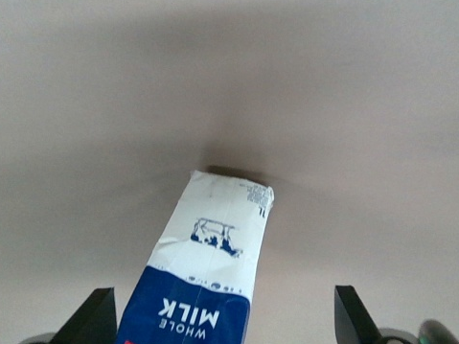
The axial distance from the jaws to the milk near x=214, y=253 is 5.4 centimeters.
